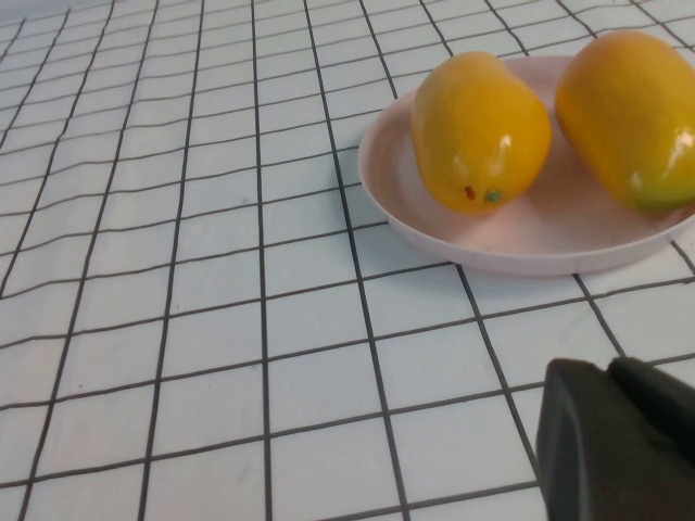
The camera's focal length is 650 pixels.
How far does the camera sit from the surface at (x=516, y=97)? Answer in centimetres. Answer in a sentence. It's about 31.3cm away.
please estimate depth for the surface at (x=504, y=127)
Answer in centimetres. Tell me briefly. Somewhere near 30.1cm.
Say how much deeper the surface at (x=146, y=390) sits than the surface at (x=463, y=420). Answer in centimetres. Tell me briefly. By about 4.6cm.
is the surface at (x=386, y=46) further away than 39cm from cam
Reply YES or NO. YES
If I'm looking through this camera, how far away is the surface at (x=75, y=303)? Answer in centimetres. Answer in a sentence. It's 36.5cm away.
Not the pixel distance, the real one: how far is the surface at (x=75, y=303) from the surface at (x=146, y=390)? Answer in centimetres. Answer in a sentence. I get 8.9cm.
